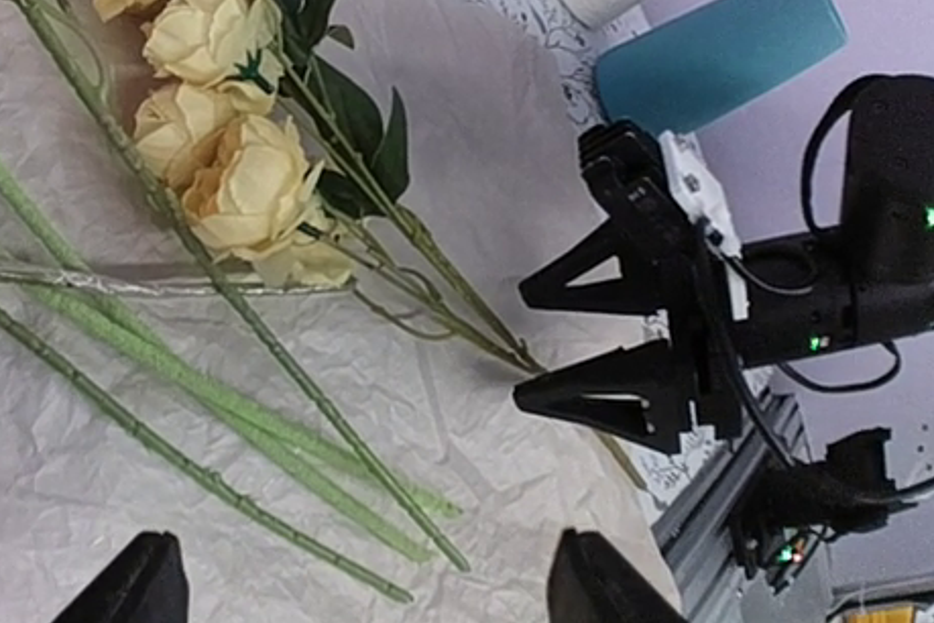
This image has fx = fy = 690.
Input: Please report the left/right offset of the yellow spray from the gripper.
Output: Probably 2.2 inches left.
Input: Along the tool's up/down axis, how far is the yellow spray from the gripper's pointing line?
Output: Move 1.1 inches up.
